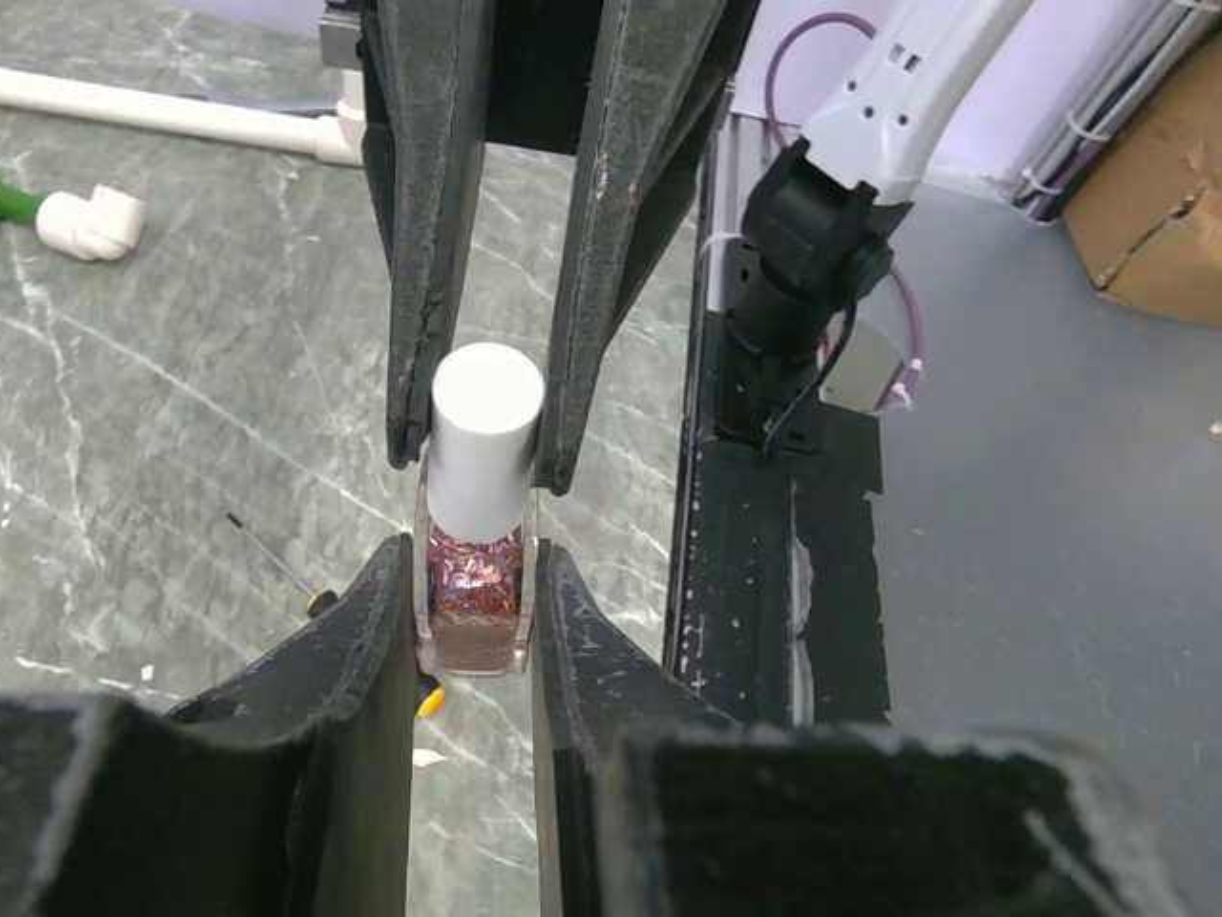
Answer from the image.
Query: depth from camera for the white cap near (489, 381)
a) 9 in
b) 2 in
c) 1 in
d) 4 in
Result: d) 4 in
